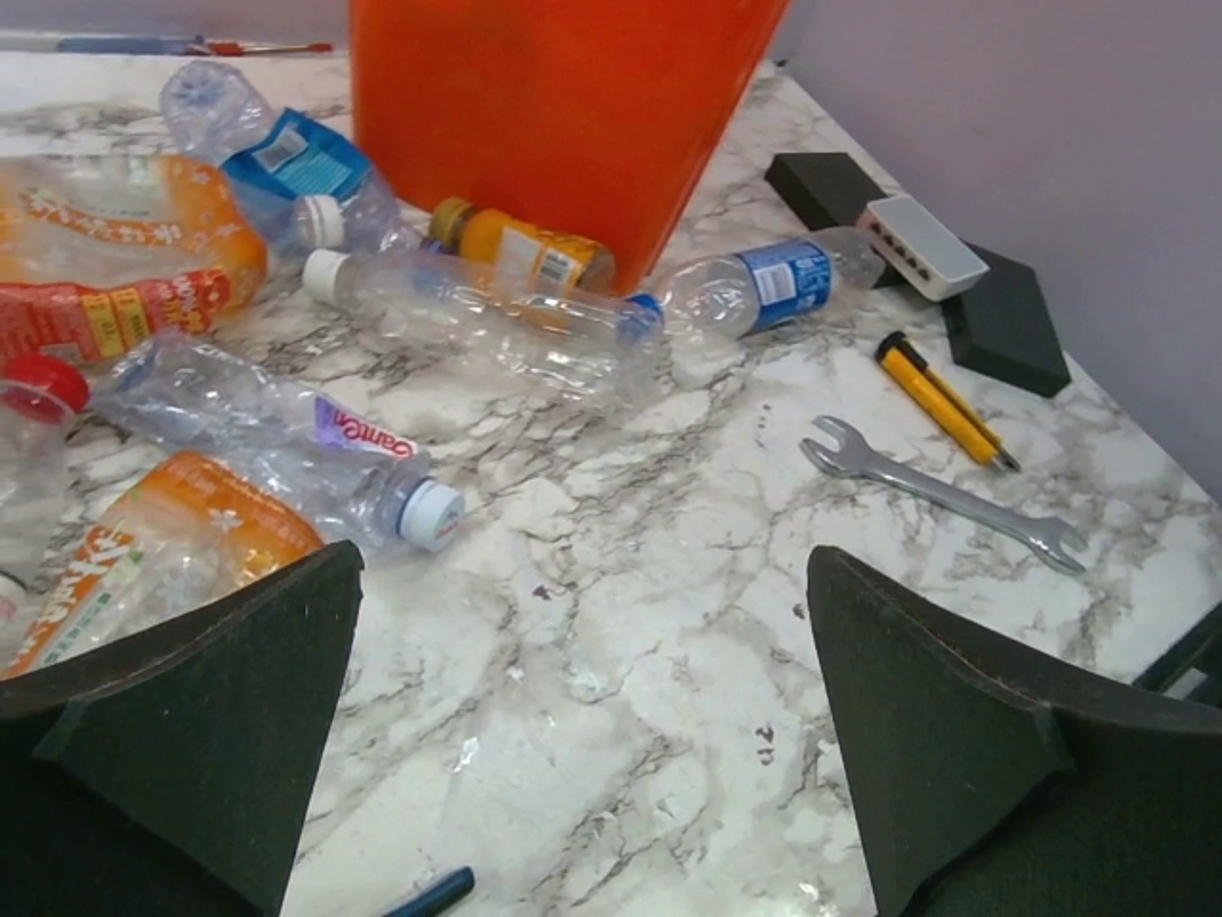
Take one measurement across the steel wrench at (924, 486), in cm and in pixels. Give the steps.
True size ≈ 18.7 cm
Endpoints: (837, 447), (1068, 552)
Apparent size = sqrt((1068 - 837)^2 + (552 - 447)^2) = 254 px
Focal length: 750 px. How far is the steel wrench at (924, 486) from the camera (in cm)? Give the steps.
Depth = focal length * true size / apparent size = 750 * 18.7 / 254 = 55.2 cm
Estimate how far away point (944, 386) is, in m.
0.580
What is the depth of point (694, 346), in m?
0.541
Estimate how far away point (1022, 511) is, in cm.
54.9
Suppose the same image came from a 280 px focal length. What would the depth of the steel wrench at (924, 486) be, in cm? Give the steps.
Depth = focal length * true size / apparent size = 280 * 18.7 / 254 = 20.6 cm
